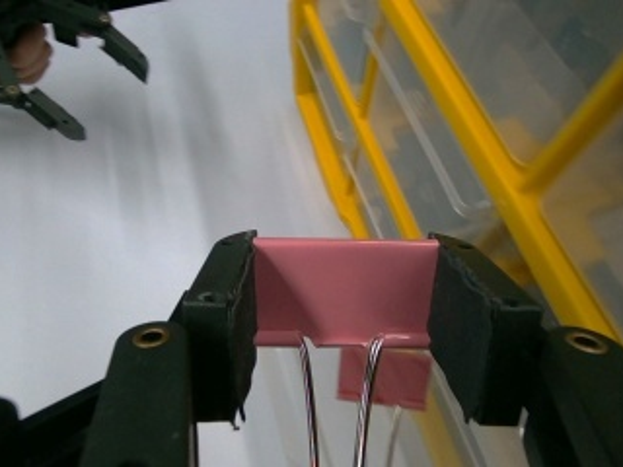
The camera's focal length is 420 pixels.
From this vantage point, how far off is the spot at pixel [259, 306]?
Answer:
about 9.5 centimeters
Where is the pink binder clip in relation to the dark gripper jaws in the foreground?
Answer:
The pink binder clip is held between the two dark gripper jaws.
Say how far the pink binder clip at [339, 290] is from the spot at pixel [259, 306].
Answer:
about 1.8 centimeters
Which lies at the greater depth: the spot at pixel [267, 395] or the pink binder clip at [339, 290]?
Answer:
the spot at pixel [267, 395]
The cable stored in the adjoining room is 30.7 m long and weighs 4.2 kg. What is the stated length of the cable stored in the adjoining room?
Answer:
30.7 m
Give me the difference in range between the spot at pixel [314, 222] and the spot at pixel [590, 111], the first being farther.
Answer:
about 27.0 centimeters
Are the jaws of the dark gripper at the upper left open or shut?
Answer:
The jaws of the gripper at the upper left are open.
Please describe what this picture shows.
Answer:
The picture shows a dark gripper holding a pink binder clip with metal wire handles near a yellow-framed unit with translucent panels or bins, with part of a hand and another dark gripper visible at the upper left against a pale surface.
